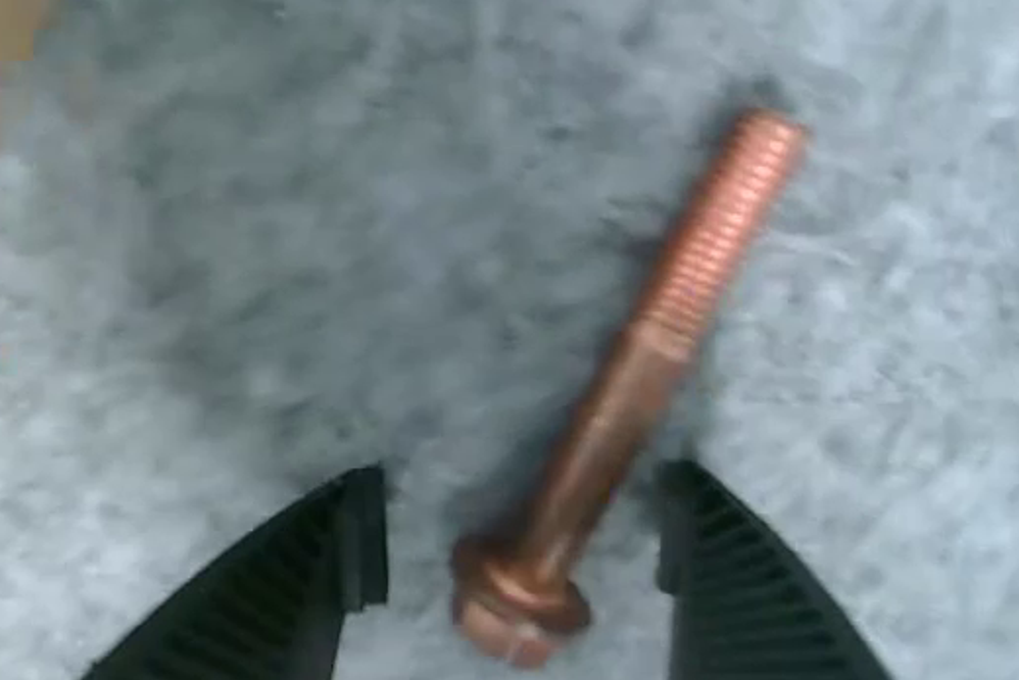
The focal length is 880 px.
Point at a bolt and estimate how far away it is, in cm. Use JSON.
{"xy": [637, 365], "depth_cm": 10.9}
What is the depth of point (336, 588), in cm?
11.1
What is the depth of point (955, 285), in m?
0.115
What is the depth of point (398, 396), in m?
0.121
